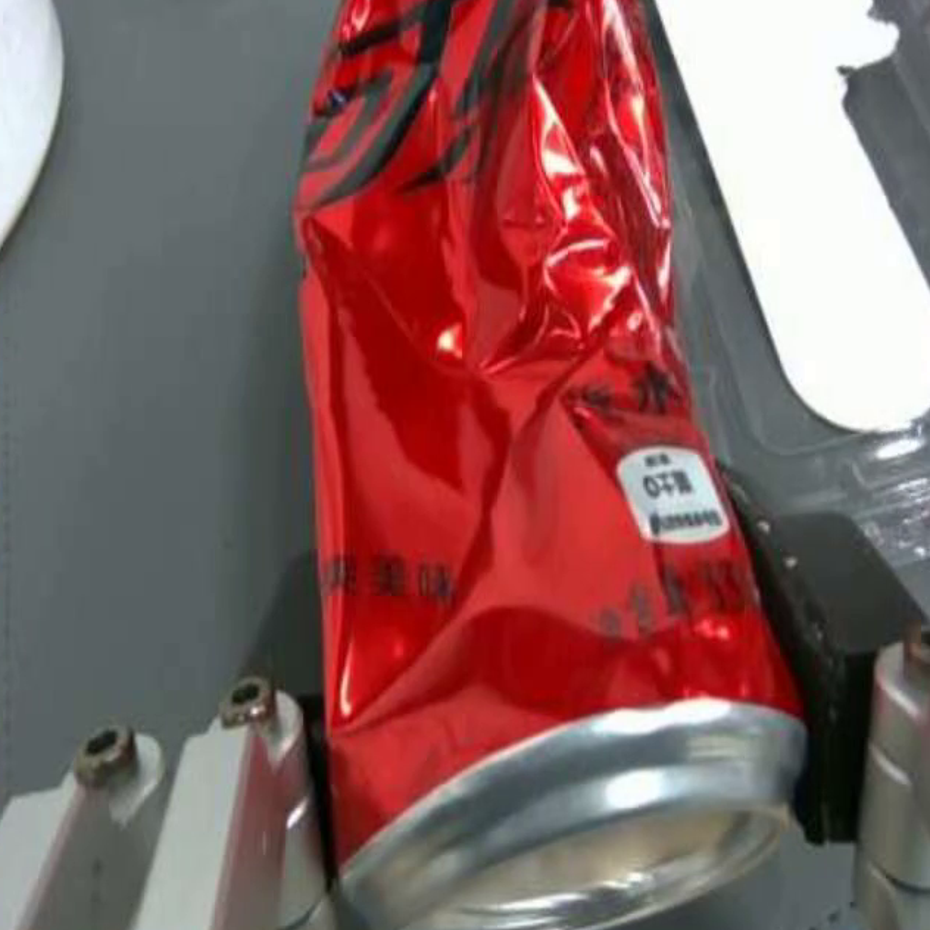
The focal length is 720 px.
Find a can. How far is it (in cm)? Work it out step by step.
Location: (498, 378)
Opposite edges: (314, 453), (697, 423)
Span in pixels = √((697 - 314)² + (453 - 423)²) = 384 px
True span ≈ 5.3 cm
Depth = focal length × true span / span in pixels = 720 × 5.3 / 384 = 9.9 cm
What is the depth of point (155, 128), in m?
0.21
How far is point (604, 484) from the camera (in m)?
0.09
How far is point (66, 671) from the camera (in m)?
0.15
